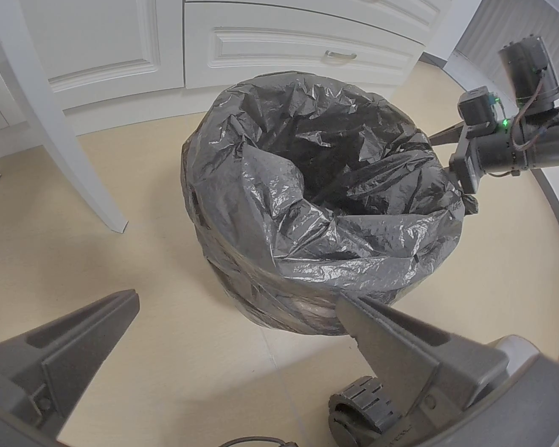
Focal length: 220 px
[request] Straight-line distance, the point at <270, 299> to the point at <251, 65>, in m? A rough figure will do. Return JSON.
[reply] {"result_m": 0.47}
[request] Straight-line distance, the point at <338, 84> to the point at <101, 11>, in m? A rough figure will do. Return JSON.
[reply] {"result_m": 0.37}
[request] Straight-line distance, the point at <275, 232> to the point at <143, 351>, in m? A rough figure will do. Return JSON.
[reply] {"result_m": 0.29}
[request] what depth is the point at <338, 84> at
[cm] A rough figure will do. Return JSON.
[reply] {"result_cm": 22}
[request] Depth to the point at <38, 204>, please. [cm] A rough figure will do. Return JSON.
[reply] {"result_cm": 26}
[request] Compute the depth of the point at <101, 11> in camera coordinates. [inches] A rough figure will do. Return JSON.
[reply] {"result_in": 6}
